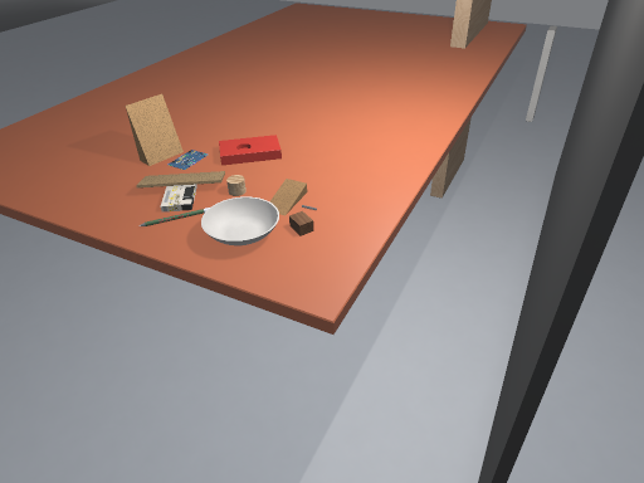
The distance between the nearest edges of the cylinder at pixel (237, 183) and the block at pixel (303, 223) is 6 inches.
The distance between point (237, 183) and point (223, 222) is 4 inches.
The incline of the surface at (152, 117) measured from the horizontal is 73°.
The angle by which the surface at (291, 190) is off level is 13°.
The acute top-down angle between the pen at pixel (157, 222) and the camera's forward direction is 68°.
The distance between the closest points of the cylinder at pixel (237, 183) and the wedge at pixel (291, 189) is 3 inches.
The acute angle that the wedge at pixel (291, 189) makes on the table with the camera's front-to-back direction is 26°.
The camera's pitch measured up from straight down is 53°.
